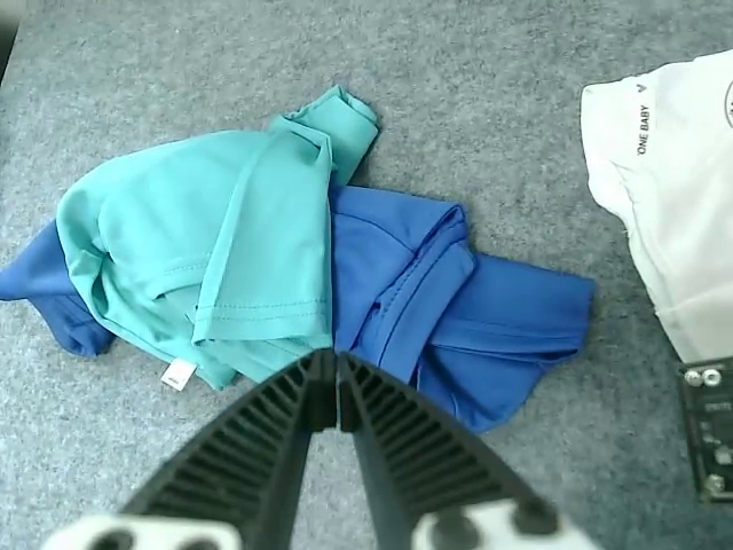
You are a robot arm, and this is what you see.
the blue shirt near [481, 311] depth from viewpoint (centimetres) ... 25.7
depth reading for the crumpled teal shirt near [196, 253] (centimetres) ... 28.1
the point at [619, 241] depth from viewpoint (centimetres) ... 25.8
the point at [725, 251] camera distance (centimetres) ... 22.1
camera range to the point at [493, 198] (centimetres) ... 28.6
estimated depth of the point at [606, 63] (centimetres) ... 28.8
